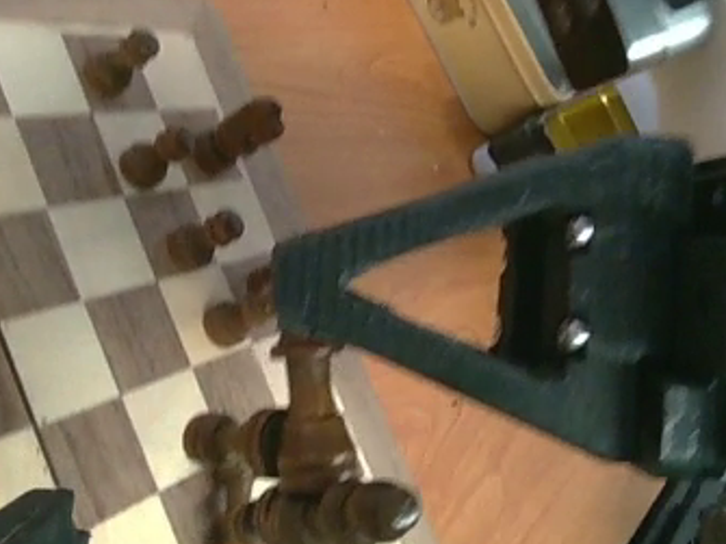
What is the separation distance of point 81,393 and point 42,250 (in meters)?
0.044

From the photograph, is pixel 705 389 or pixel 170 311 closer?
pixel 705 389

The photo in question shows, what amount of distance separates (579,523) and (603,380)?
0.334 m

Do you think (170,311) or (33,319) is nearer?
(33,319)

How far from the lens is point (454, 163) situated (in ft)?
1.685

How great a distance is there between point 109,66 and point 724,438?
22.2 centimetres

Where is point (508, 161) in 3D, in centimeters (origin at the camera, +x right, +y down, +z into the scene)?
(8.9, -6.8, 51.4)

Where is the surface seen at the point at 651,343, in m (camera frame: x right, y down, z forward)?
(0.058, 0.014, 0.170)

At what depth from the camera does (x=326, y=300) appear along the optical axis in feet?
0.584

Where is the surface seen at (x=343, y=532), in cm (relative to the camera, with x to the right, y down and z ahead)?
(-0.4, 5.2, 17.1)

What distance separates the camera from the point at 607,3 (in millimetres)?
188

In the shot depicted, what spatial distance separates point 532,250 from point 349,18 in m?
0.322

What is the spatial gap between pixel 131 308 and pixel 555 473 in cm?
29.3

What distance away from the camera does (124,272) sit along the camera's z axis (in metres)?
0.272

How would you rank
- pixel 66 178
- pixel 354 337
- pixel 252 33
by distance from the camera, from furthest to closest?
pixel 252 33
pixel 66 178
pixel 354 337

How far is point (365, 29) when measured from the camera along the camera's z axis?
1.610 feet

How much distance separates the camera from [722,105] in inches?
7.47

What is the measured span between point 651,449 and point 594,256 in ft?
0.128

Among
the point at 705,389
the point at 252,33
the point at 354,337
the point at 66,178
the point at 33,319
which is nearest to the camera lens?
the point at 705,389

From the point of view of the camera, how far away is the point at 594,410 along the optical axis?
0.172 m

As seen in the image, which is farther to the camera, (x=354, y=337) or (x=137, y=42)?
(x=137, y=42)

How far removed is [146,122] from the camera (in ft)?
0.990

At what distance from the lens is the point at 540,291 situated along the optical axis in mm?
194
